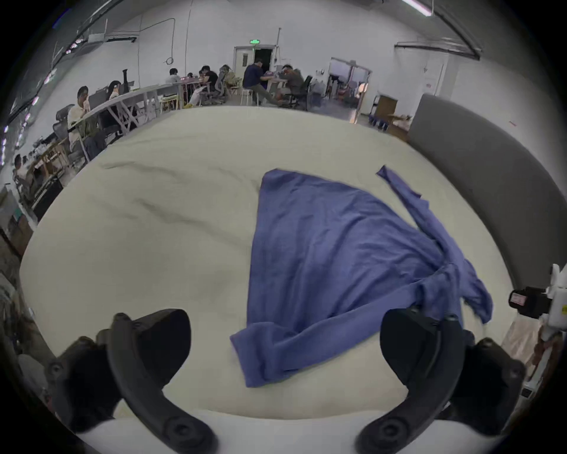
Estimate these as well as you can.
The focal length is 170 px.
What's the camera's distance to pixel (359, 190)?
Answer:
35.3 cm
What is the distance between pixel (352, 251) and pixel (368, 227), measured point to point?
Answer:
6.9 cm
What's the camera's distance to pixel (234, 233)?
Answer:
24.8 cm
Depth reading at pixel (285, 229)?
Answer:
26.5 cm
Camera distance of pixel (270, 98)?
Answer:
310.8 cm
Calculate the distance from pixel (359, 190) to pixel (285, 229).
Answer:
20.9 cm
From where this photo was taken, how far away is pixel (368, 227)?
Answer:
28.5 cm
